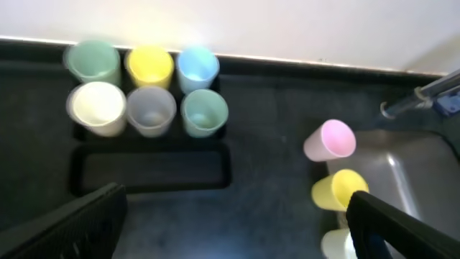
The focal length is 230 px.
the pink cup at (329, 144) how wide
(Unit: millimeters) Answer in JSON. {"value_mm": 99}
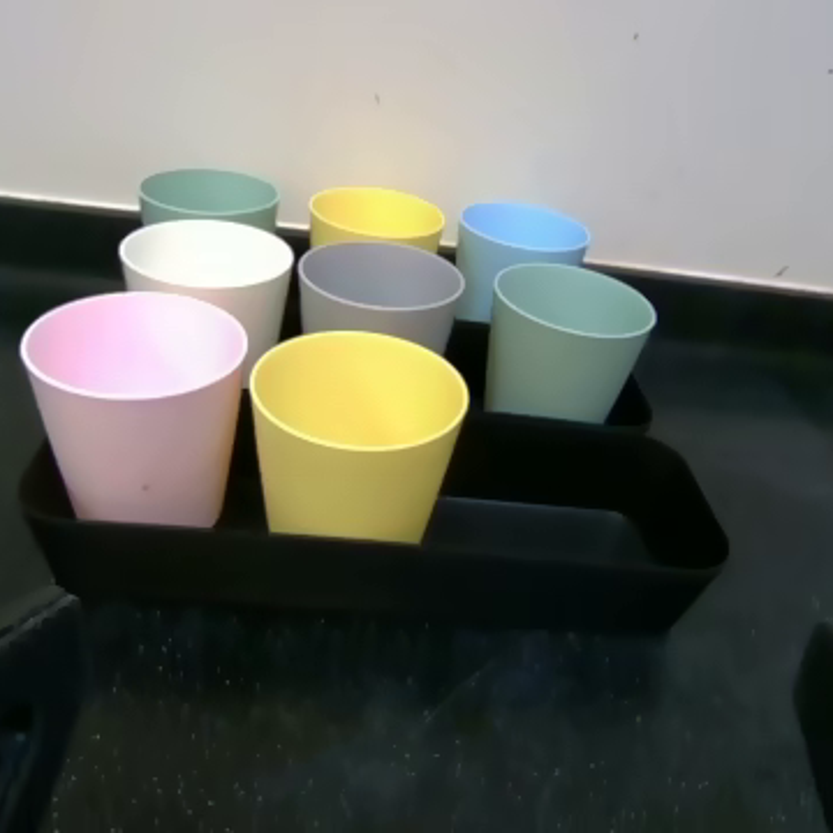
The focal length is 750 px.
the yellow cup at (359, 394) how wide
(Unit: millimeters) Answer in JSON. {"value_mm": 69}
